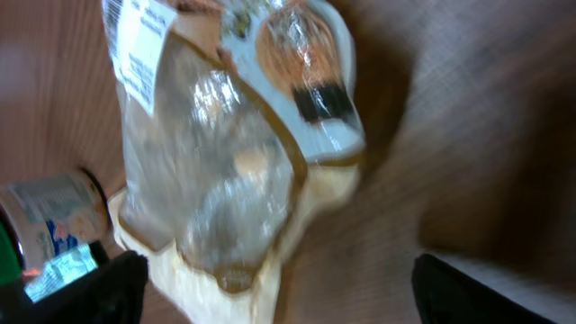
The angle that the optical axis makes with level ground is 53°.
